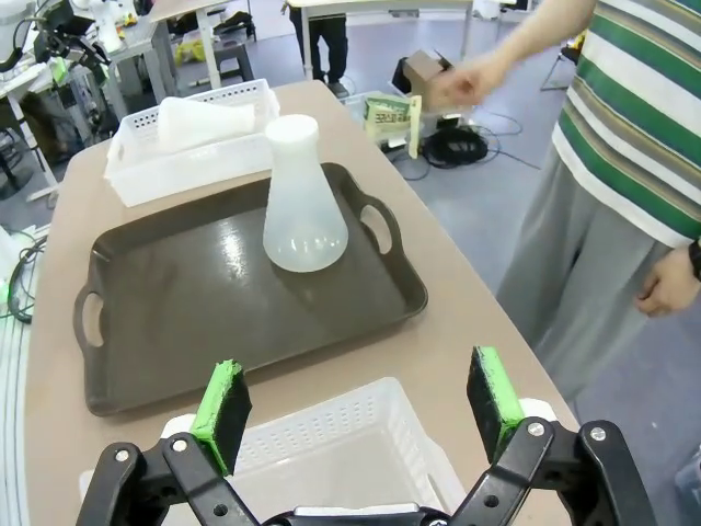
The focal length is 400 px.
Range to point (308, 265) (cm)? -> It's 46 cm away.
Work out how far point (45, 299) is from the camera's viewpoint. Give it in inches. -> Its depth is about 18 in.
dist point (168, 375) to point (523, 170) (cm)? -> roughly 214 cm
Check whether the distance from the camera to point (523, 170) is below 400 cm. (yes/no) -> Yes
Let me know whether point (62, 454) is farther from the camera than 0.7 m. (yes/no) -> No
